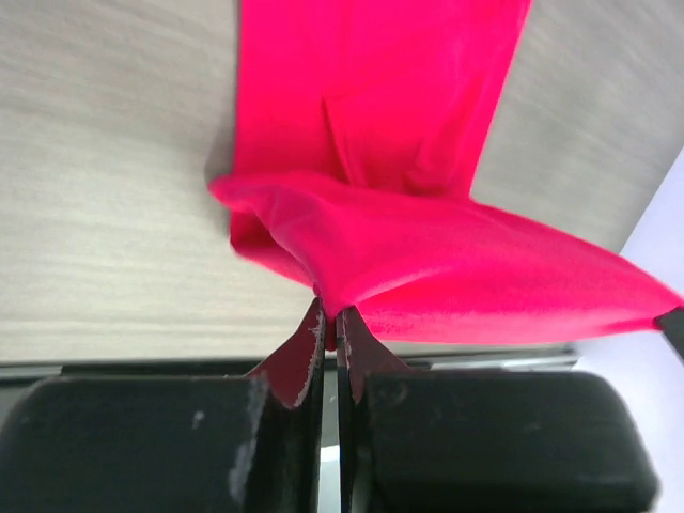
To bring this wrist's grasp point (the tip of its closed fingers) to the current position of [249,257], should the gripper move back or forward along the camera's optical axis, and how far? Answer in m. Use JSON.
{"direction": "forward", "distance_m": 0.155}

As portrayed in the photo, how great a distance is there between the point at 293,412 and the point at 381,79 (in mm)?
295

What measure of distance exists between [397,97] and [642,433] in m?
0.66

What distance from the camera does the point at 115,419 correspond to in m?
0.03

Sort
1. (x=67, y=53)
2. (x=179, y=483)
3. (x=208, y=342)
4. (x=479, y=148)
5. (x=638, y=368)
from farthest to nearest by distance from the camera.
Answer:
(x=638, y=368), (x=479, y=148), (x=208, y=342), (x=67, y=53), (x=179, y=483)

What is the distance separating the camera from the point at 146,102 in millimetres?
244

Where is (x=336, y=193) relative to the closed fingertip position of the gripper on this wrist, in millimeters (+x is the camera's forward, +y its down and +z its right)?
(112, -59, -1)

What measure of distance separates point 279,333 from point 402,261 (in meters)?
0.23

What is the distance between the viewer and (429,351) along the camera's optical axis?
49.6 centimetres

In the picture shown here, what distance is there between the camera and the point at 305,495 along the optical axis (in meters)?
0.07

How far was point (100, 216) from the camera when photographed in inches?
10.19

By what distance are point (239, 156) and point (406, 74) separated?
0.447 ft

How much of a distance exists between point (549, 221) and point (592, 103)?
0.14 m

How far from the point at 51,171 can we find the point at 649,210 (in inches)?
28.52

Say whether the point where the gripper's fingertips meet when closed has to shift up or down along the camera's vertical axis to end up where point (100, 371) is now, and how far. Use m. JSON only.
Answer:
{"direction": "down", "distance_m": 0.064}

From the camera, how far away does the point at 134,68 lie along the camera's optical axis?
23.4 centimetres

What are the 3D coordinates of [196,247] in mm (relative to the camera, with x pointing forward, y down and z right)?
(298, -8, -105)

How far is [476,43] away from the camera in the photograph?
1.071 ft

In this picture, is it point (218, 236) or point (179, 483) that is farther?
point (218, 236)

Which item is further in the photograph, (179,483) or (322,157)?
(322,157)

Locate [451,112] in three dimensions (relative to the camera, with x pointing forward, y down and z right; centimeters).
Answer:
(34.4, -12.0, 8.9)

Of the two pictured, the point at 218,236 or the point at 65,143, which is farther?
the point at 218,236

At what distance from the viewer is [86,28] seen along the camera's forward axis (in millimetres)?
216

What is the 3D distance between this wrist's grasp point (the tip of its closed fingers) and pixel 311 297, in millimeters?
223

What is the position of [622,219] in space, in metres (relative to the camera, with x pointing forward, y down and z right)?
(0.583, -0.055, 0.393)

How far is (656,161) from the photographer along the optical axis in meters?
0.56

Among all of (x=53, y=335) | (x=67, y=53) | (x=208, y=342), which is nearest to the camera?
(x=67, y=53)
